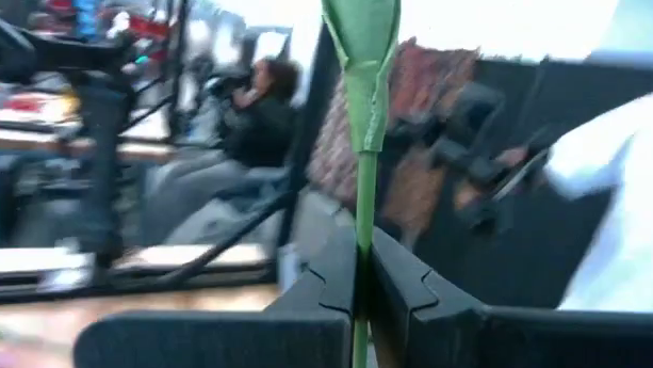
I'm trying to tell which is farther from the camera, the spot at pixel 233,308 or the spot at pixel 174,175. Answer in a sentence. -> The spot at pixel 174,175 is deeper.
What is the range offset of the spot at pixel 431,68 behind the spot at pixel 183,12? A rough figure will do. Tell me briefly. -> Around 1.0 m, I think.
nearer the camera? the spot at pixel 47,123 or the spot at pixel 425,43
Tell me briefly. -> The spot at pixel 47,123, it seems.
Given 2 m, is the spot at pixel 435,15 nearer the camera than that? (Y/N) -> N
